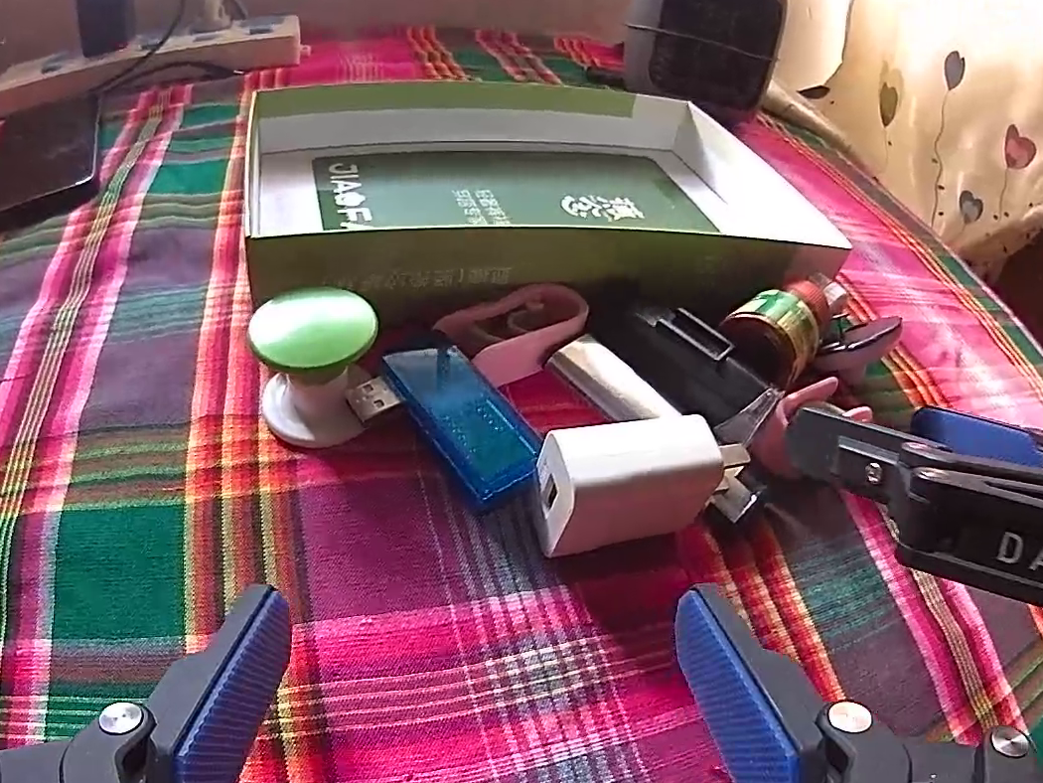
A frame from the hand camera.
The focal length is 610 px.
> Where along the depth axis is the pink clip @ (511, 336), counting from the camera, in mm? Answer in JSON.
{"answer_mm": 187}
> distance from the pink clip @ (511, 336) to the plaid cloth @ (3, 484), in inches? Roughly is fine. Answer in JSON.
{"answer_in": 6}
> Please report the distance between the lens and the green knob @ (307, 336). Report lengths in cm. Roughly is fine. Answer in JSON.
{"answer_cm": 15}
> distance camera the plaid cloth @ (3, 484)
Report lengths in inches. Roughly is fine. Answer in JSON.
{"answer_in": 5}
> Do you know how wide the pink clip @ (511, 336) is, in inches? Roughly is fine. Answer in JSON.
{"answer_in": 1}
